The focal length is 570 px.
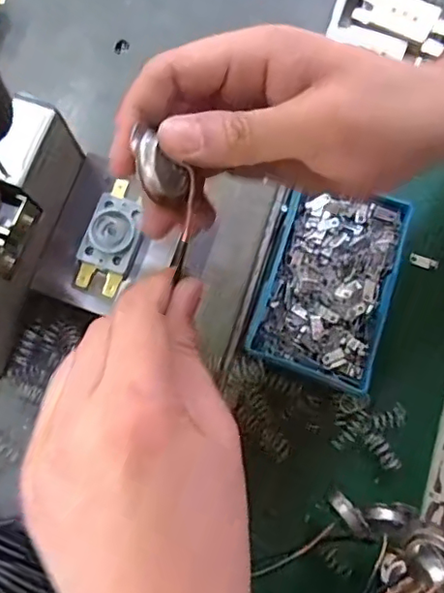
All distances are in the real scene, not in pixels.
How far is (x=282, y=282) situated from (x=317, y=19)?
0.17m

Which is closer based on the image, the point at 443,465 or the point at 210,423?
the point at 210,423

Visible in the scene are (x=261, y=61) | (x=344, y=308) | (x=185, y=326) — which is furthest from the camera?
(x=344, y=308)

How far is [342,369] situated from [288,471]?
0.07 m

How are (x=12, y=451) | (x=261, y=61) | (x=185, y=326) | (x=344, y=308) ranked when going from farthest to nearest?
(x=344, y=308), (x=12, y=451), (x=185, y=326), (x=261, y=61)

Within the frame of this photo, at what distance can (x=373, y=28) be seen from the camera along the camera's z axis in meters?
0.34

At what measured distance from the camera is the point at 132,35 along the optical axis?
0.34 metres

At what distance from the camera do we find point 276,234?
334 millimetres

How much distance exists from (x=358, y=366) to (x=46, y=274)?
178 mm

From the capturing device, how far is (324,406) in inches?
13.18

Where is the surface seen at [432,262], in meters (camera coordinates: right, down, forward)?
(0.130, -0.022, 0.357)

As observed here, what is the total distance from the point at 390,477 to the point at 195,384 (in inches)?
6.91

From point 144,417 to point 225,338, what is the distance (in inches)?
5.38

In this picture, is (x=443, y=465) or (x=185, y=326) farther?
(x=443, y=465)

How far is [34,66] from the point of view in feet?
1.13

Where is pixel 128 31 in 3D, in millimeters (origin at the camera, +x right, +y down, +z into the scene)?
(-59, -166, 341)

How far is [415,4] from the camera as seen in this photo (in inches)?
13.20

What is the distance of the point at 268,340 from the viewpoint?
329mm

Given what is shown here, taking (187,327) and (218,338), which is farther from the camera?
(218,338)

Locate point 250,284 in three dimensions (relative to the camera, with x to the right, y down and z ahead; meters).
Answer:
(0.016, -0.008, 0.330)

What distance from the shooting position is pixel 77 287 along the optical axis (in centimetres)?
29.4

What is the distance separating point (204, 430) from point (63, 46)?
26.2 cm

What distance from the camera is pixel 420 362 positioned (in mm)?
360
